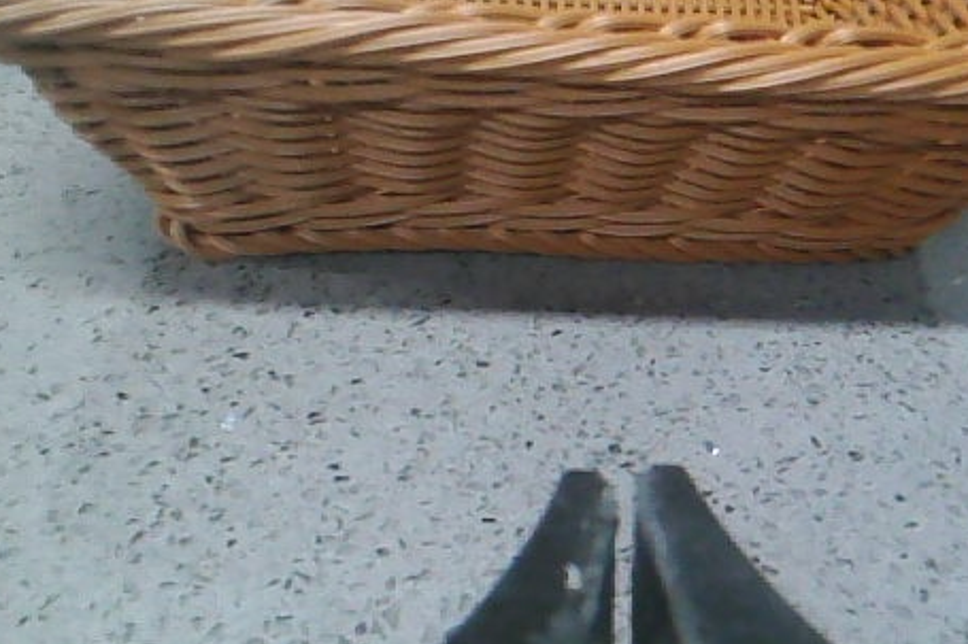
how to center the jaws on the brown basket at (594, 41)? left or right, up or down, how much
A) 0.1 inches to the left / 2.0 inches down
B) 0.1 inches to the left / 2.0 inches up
B
